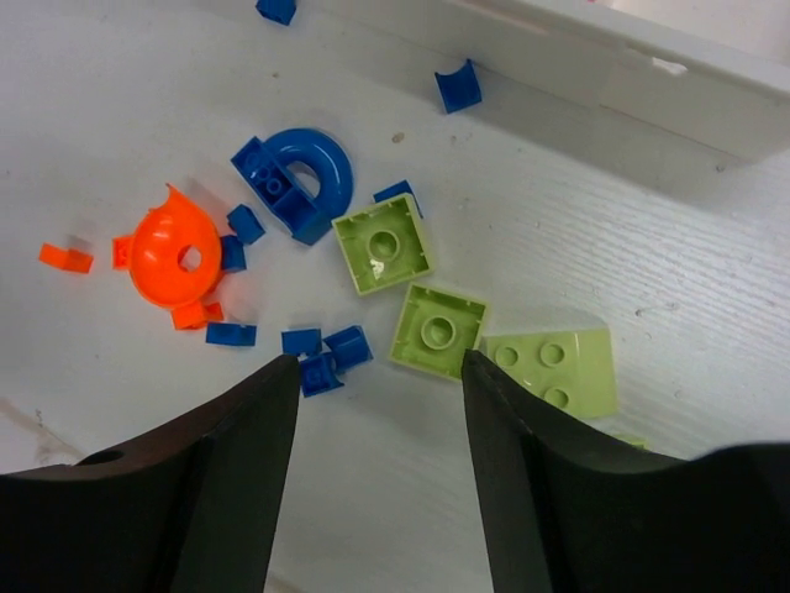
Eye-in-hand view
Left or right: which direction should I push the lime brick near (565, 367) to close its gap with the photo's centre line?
Left.

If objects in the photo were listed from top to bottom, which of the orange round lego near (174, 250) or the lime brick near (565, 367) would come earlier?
The orange round lego.

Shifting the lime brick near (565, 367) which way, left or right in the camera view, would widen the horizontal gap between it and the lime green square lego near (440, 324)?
Right.

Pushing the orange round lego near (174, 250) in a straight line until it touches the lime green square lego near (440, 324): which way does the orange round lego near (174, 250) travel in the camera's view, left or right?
Right.

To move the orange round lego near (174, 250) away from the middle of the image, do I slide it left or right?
Left.

